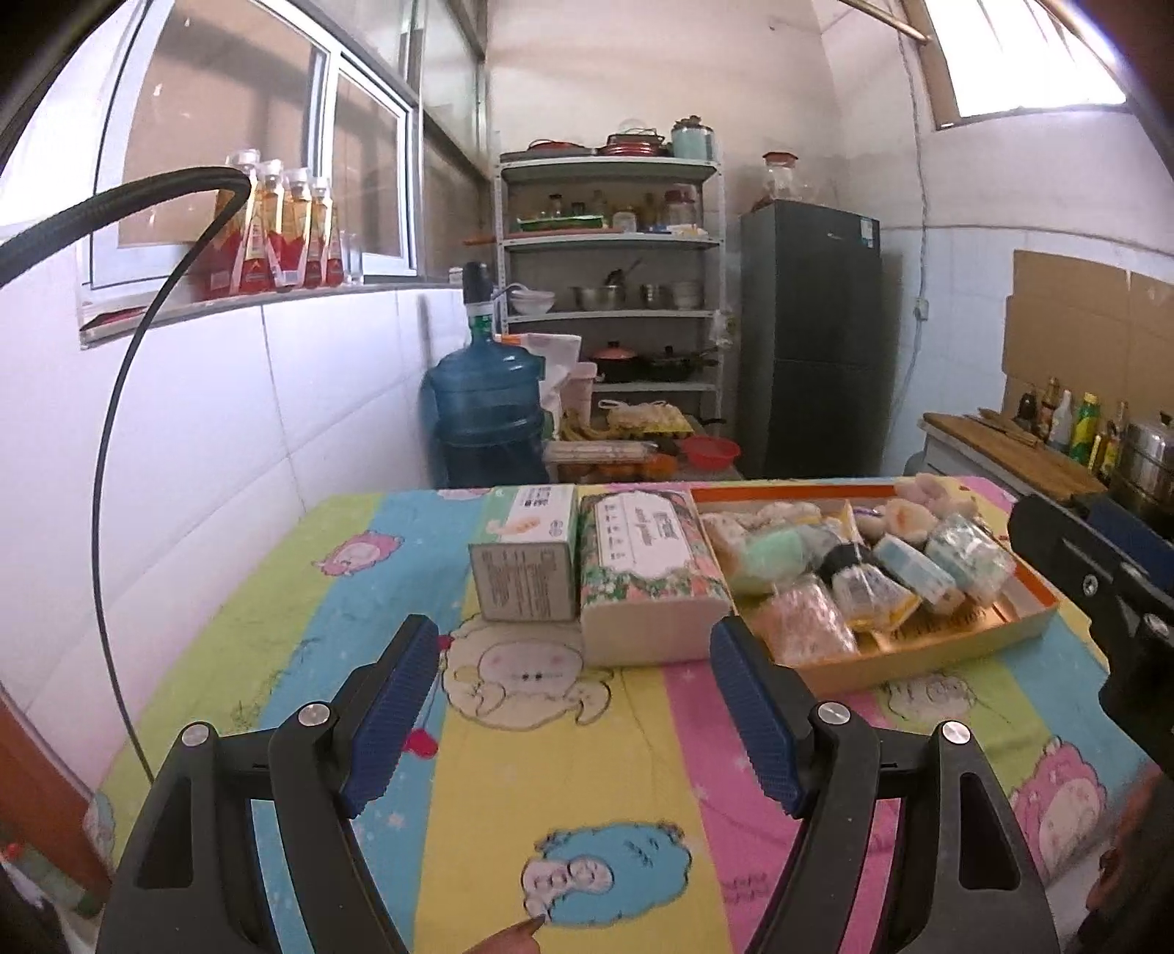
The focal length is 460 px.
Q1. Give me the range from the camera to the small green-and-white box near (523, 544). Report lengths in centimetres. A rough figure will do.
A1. 28cm

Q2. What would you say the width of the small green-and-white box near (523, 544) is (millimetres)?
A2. 68mm

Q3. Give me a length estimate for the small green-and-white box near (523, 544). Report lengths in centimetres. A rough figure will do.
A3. 10cm

